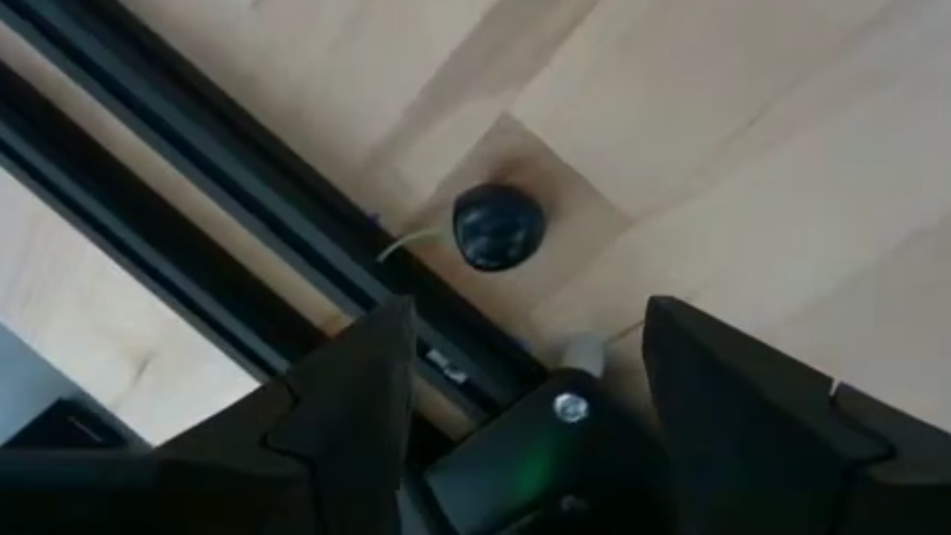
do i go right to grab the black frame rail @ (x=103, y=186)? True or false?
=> False
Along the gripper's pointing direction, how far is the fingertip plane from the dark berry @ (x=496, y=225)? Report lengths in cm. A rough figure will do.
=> Approx. 5 cm.
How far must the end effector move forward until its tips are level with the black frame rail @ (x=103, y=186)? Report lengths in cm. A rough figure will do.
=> 8 cm in the pointing direction.
